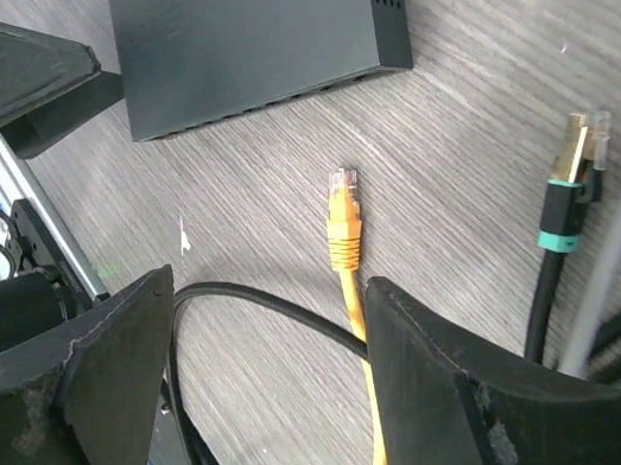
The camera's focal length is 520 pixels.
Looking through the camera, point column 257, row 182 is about 10.2 in away.
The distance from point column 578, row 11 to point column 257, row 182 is 6.0 in.
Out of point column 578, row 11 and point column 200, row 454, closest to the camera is point column 578, row 11.
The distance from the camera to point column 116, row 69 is 12.5 in.
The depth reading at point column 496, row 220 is 7.4 in.
